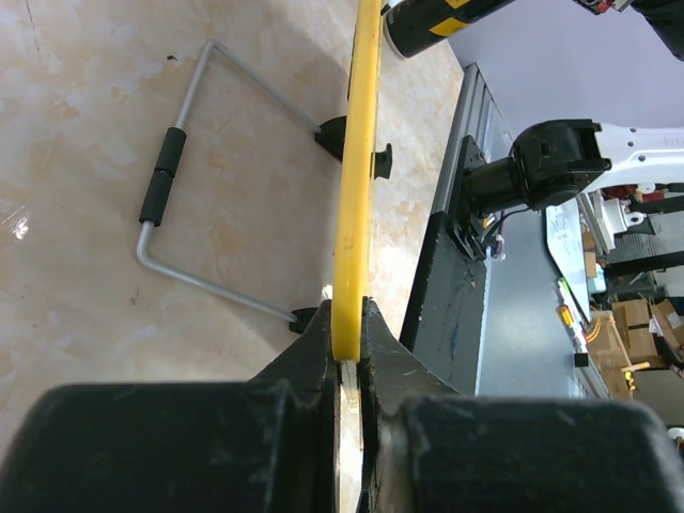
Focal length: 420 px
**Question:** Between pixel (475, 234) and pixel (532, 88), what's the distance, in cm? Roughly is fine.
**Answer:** 41 cm

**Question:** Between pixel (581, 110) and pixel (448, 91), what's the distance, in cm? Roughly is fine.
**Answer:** 34 cm

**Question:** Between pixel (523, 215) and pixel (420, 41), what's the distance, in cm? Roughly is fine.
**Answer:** 41 cm

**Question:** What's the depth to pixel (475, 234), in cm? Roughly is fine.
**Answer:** 51 cm

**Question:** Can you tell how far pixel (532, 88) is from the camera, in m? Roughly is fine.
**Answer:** 0.75 m

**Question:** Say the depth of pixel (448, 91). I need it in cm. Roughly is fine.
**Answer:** 59 cm

